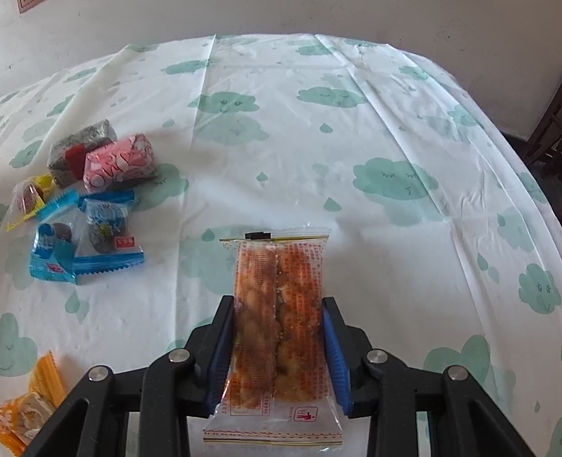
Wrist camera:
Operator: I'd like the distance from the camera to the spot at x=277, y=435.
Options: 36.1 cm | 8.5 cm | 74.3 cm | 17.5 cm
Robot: 8.5 cm
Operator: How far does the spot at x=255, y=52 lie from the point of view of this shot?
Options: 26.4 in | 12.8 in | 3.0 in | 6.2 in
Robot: 12.8 in
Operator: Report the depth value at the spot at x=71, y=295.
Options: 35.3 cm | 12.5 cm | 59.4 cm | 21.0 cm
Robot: 12.5 cm
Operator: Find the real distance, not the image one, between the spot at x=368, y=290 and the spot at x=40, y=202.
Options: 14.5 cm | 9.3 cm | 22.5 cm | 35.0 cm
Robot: 22.5 cm
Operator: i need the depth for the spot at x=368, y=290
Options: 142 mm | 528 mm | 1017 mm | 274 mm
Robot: 142 mm
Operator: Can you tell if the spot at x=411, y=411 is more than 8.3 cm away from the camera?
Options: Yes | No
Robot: No
